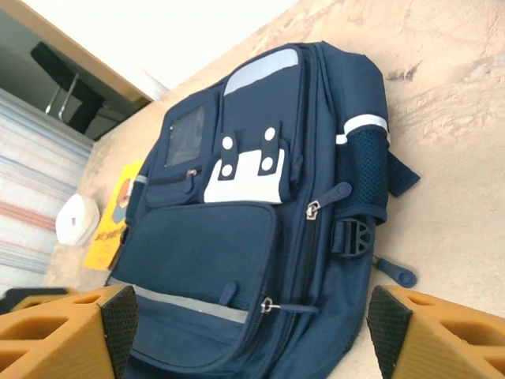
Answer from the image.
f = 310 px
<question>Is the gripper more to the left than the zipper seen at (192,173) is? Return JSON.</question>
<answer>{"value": false}</answer>
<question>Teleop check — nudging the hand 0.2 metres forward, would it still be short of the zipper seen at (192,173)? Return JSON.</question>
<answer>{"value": true}</answer>
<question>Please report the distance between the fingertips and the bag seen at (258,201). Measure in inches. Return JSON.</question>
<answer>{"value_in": 8}</answer>
